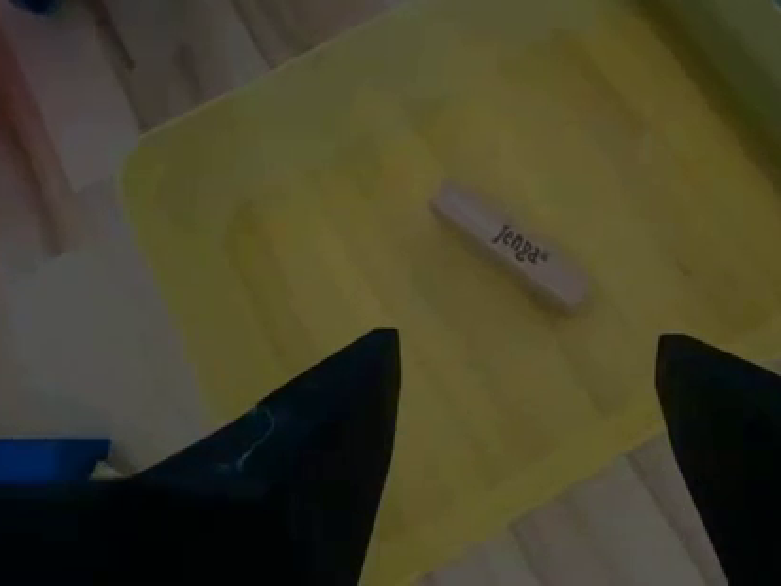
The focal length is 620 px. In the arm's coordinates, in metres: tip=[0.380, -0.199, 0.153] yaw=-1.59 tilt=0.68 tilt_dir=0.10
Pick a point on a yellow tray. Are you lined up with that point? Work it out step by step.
Yellow tray: at (774, 152)
Going straight down, the gripper lands at: (536, 409)
Offset right in the picture ~ 0.109 m
Offset up in the picture ~ 0.111 m
Picture right, in the arm's axes = (cos(yaw), sin(yaw)) = (cos(-1.59), sin(-1.59)) = (-0.019, -1.000)
Picture up, in the arm's axes = (-sin(yaw), cos(yaw)) = (1.000, -0.019)
Move = offset right * picture right + offset up * picture up = 0.109 * (-0.019, -1.000) + 0.111 * (1.000, -0.019) = (0.109, -0.111) m
Goal = tip + move = (0.380, -0.199) + (0.109, -0.111) = (0.489, -0.310) m
Distance to move = sqrt(0.109**2 + (-0.111)**2) = 0.156 m
Lined up (within 0.02 m)? 0.156 >= 0.02, so no
